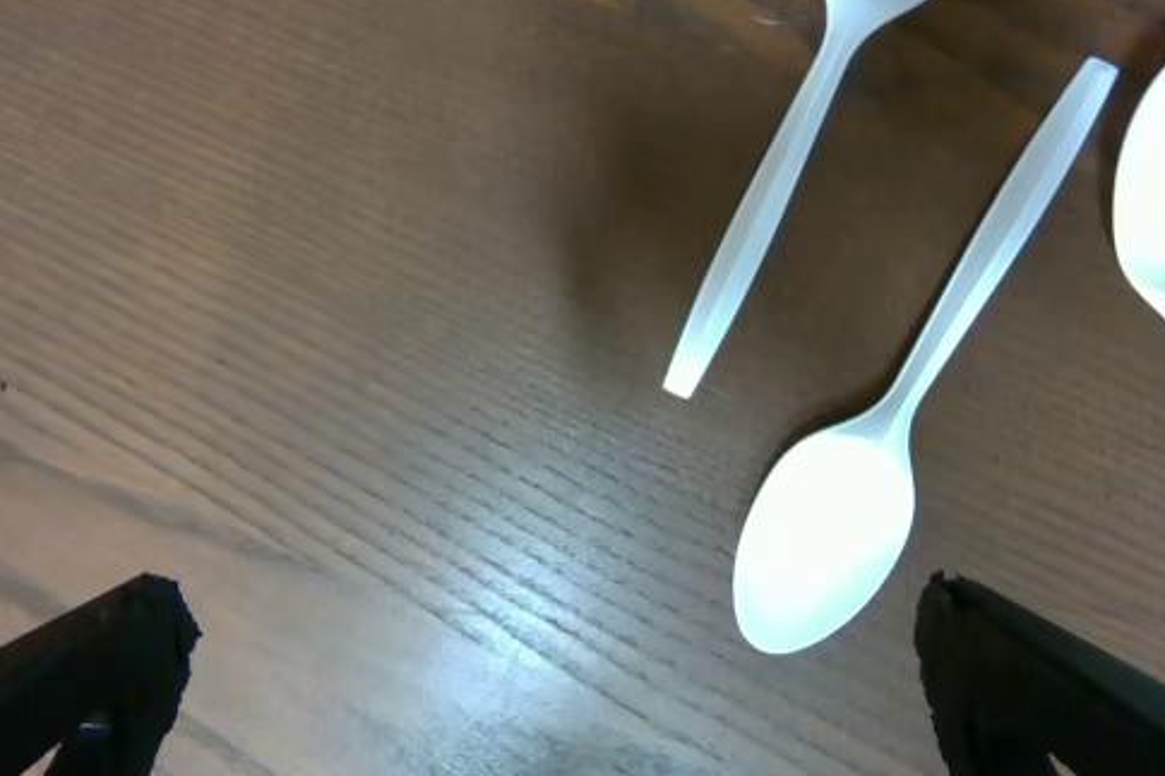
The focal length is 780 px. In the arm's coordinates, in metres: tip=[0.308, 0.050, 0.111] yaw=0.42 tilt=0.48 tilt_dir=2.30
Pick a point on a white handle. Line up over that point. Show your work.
White handle: at (1048, 159)
Where the gripper would land: (610, 468)
Gap right in the picture ~ 0.109 m
Gap up in the picture ~ 0.080 m
Picture right, in the arm's axes = (cos(yaw), sin(yaw)) = (cos(0.42), sin(0.42)) = (0.913, 0.408)
Picture up, in the arm's axes = (-sin(yaw), cos(yaw)) = (-0.408, 0.913)
Move = gap right * picture right + gap up * picture up = 0.109 * (0.913, 0.408) + 0.080 * (-0.408, 0.913) = (0.067, 0.118) m
Goal = tip + move = (0.308, 0.050) + (0.067, 0.118) = (0.375, 0.168) m
Distance to move = sqrt(0.067**2 + 0.118**2) = 0.136 m
Lined up before the move (within 0.02 m)? 0.136 >= 0.02, so no
